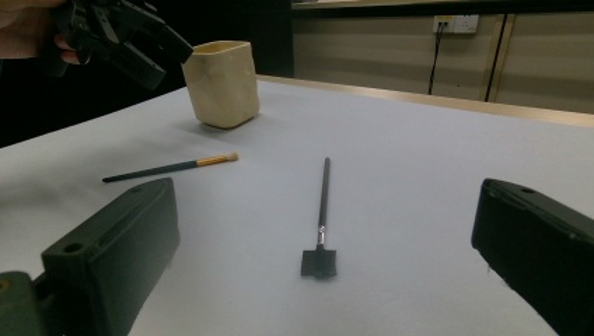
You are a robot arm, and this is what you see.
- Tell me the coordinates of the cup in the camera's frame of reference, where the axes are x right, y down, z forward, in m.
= -0.101, -0.131, 0.400
